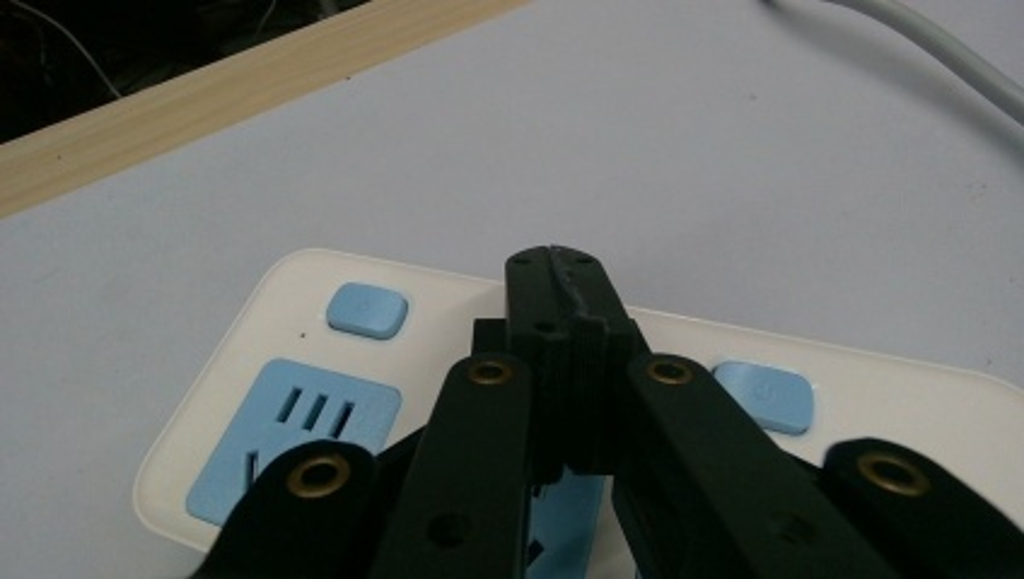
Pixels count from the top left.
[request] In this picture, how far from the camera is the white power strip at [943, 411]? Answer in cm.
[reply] 9.4 cm
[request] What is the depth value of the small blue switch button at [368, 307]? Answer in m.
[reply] 0.119 m
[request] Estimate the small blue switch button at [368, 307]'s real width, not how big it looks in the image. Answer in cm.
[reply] 1.2 cm
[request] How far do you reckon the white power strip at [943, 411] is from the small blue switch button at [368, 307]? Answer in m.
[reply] 0.115 m
